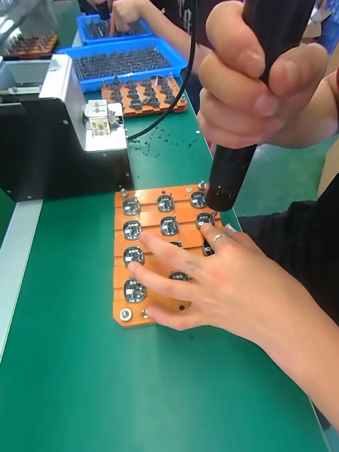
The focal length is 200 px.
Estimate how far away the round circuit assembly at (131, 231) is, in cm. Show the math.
Endpoints: (132, 220), (132, 240)
Actual span ≈ 2.7 cm
Span in the image = 240 − 220 = 20 px
Distance = focal length × actual span ÷ span in the image = 200 × 2.7 ÷ 20 = 27.0 cm
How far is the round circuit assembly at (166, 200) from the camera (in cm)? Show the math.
Endpoints: (164, 191), (164, 212)
Actual span ≈ 3.1 cm
Span in the image = 212 − 191 = 21 px
Distance = focal length × actual span ÷ span in the image = 200 × 3.1 ÷ 21 = 29.5 cm
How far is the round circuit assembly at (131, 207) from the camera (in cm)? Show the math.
Endpoints: (131, 197), (131, 216)
Actual span ≈ 2.8 cm
Span in the image = 216 − 197 = 19 px
Distance = focal length × actual span ÷ span in the image = 200 × 2.8 ÷ 19 = 29.5 cm
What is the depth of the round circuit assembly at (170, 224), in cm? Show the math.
Endpoints: (169, 216), (169, 236)
Actual span ≈ 2.8 cm
Span in the image = 236 − 216 = 20 px
Distance = focal length × actual span ÷ span in the image = 200 × 2.8 ÷ 20 = 28.0 cm
